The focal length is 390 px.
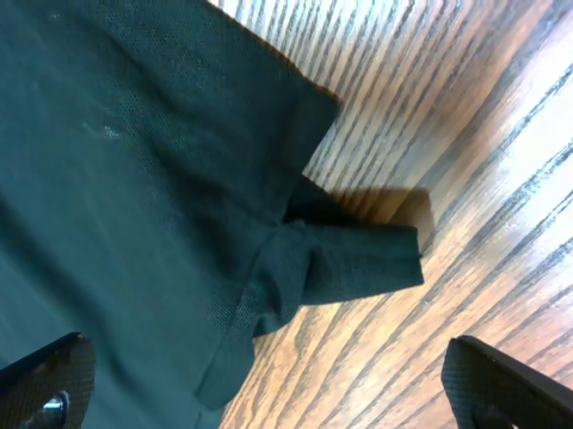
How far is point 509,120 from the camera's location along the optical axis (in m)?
0.10

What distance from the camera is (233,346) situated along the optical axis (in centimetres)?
17.2

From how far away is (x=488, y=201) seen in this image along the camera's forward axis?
10.9cm

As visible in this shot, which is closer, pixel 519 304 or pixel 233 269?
pixel 519 304

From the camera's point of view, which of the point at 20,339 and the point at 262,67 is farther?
the point at 20,339

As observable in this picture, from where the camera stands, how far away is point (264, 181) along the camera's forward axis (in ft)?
0.42

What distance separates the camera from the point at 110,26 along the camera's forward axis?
0.371ft

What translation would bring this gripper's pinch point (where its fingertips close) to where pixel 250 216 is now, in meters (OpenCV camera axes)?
(-0.008, -0.034, 0.043)

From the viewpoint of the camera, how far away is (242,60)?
0.11 m

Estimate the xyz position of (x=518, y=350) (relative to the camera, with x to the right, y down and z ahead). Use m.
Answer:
(0.080, 0.047, 0.136)

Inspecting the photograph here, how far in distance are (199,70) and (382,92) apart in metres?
0.05

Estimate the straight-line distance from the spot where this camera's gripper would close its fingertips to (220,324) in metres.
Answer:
0.08

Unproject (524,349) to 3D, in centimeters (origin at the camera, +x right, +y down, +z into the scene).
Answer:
(8.1, 4.6, 13.5)

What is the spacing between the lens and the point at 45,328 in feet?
0.78

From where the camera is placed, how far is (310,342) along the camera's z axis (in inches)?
6.72

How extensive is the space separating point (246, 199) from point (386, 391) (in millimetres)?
109

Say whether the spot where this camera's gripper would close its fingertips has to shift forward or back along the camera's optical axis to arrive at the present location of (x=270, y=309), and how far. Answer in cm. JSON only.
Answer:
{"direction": "forward", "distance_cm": 5.4}

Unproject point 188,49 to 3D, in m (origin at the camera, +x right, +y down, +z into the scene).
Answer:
(-0.028, -0.048, 0.110)

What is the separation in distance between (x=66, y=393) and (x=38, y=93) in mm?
109

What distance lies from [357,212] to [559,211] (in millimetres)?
53

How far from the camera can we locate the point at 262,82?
109 mm

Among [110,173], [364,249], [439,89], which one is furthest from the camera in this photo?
[110,173]

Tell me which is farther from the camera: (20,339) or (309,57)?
(20,339)

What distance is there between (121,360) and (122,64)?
0.18 metres

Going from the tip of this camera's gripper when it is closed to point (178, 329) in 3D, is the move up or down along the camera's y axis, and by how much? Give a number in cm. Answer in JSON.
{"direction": "down", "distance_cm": 2.2}

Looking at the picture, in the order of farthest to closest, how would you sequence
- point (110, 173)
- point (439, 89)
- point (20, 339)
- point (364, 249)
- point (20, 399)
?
point (20, 339), point (110, 173), point (364, 249), point (439, 89), point (20, 399)

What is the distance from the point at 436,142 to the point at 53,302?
0.710 ft
